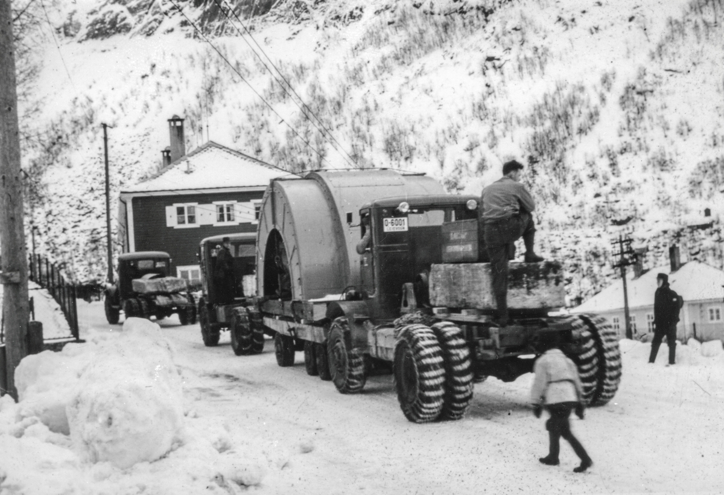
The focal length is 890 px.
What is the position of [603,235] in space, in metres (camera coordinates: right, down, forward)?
(10.76, -0.55, 39.78)

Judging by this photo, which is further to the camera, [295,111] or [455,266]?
[295,111]

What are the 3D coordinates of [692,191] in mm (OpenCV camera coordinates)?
(13901, -2374, 37594)

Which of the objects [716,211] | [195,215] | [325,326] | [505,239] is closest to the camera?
[505,239]

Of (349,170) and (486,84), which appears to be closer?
(349,170)

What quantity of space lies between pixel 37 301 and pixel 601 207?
2748 cm

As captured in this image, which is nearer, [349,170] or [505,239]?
[505,239]

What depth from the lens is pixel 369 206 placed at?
13.4 metres

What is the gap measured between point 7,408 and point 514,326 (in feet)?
18.4

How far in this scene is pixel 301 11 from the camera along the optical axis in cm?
7444

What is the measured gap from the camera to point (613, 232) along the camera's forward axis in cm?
3959

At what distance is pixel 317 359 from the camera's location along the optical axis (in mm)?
15914

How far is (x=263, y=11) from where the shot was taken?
6956 centimetres

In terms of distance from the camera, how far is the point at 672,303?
575 inches

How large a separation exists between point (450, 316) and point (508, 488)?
13.2 ft

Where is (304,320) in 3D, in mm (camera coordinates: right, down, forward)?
(-1000, 1275, 15672)

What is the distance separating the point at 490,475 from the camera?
7.97m

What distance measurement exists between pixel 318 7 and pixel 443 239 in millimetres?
64019

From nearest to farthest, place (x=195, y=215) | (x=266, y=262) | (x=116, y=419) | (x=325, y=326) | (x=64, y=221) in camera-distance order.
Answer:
(x=116, y=419)
(x=325, y=326)
(x=266, y=262)
(x=195, y=215)
(x=64, y=221)

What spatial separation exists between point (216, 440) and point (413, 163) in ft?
150

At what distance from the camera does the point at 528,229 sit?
1057cm

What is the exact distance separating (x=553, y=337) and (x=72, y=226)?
2366 inches

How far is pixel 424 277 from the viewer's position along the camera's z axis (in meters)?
12.7
